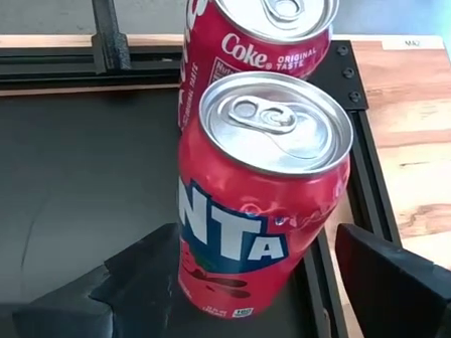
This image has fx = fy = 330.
- In the wrist cam view, is the Coke can @ (258, 36) up or down from where the gripper points, and by how much?
- up by 6.4 cm
- How far are you from the red Fanta can @ (259, 191)? Measure from the fingertips.
- roughly 2.0 cm
